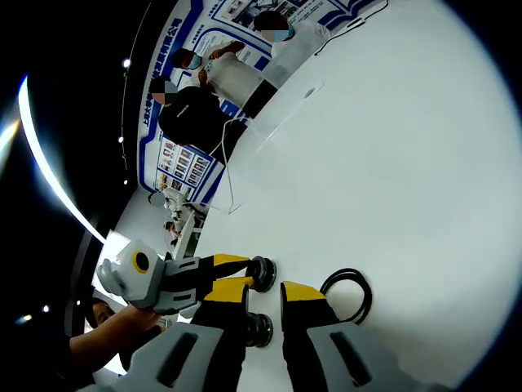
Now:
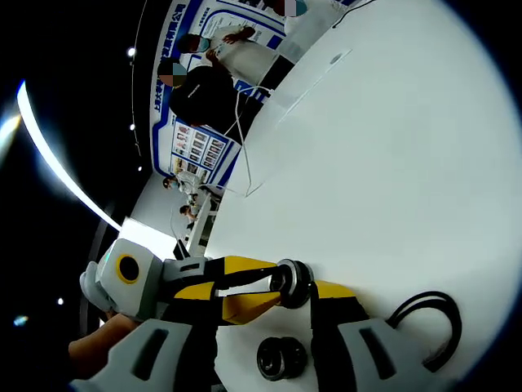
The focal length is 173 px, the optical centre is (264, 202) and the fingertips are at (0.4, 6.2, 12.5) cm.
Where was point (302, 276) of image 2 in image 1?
[267, 268]
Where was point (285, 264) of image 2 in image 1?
[257, 259]
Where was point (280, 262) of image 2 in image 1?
[254, 258]
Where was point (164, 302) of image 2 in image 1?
[165, 292]
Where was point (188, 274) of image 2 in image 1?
[186, 269]
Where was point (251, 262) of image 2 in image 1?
[233, 258]
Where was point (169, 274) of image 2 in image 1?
[170, 270]
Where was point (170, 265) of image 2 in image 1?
[170, 263]
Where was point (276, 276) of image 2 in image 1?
[250, 268]
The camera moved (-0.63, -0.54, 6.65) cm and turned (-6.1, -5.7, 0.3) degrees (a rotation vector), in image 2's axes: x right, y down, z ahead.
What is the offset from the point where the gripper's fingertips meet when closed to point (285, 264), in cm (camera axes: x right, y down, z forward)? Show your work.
Match in image 1: (257, 259)
Lens distortion: small
With the camera's turn undone = (257, 259) rotated by (6.1, 5.7, -0.3) degrees = (274, 239)
Shift in y = 239 - 264 = -25 px
Pixels from centre = 239 - 202 = 37 px
Depth = (focal length · move down - pixels from centre · move ahead) / shift = (173 · (-0.54) - 37 · 6.65) / (-25) = (-93.42 - 246.05) / (-25) = -339.47 / (-25) = 13.6 cm
Right of the camera ≈ 1.8 cm
Down from the camera ≈ 5.1 cm
Offset = (right, down, depth) - fingertips = (1.8, 5.1, 13.6) - (0.4, 6.2, 12.5) = (1.4, -1.1, 1.1) cm
Would the fingertips close on that exact spot? maybe
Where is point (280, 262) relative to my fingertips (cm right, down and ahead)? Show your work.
Match in image 1: (254, 258)
Lens distortion: small
With the camera's turn undone = (254, 258) rotated by (6.1, 5.7, -0.3) degrees = (272, 238)
Shift in y = 238 - 262 = -24 px
Pixels from centre = 238 - 202 = 36 px
Depth = (focal length · move down - pixels from centre · move ahead) / shift = (173 · (-0.54) - 36 · 6.65) / (-24) = (-93.42 - 239.4) / (-24) = -332.82 / (-24) = 13.9 cm
Right of the camera ≈ 1.4 cm
Down from the camera ≈ 5.0 cm
Offset = (right, down, depth) - fingertips = (1.4, 5.0, 13.9) - (0.4, 6.2, 12.5) = (1.0, -1.2, 1.4) cm
Would the fingertips close on that exact spot? maybe
